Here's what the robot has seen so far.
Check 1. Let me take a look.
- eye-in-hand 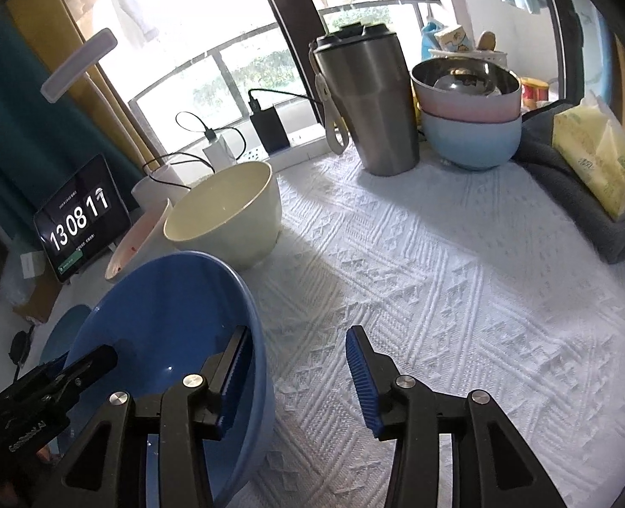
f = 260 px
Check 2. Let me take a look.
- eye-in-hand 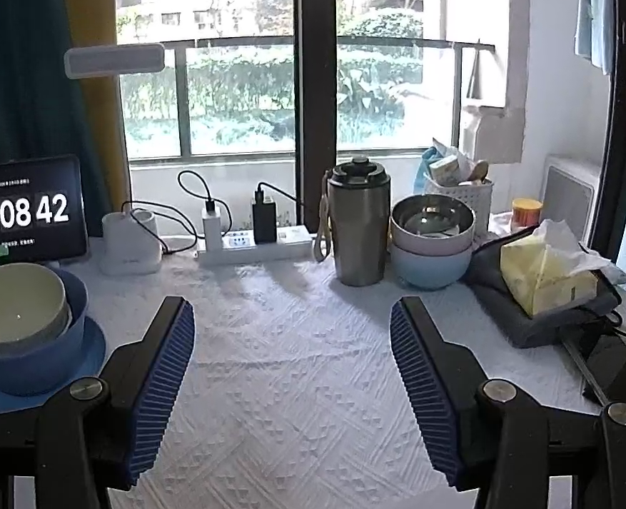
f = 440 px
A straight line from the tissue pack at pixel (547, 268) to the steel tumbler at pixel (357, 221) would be 25.8 cm long.
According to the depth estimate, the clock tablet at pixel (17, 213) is 60.8 cm from the camera.
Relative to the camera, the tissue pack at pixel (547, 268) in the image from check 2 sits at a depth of 48.5 cm.
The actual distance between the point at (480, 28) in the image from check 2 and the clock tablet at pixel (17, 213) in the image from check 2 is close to 236.5 cm.
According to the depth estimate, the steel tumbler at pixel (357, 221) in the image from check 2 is 58.6 cm from the camera.
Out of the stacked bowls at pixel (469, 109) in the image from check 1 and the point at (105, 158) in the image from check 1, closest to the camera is the stacked bowls at pixel (469, 109) in the image from check 1.
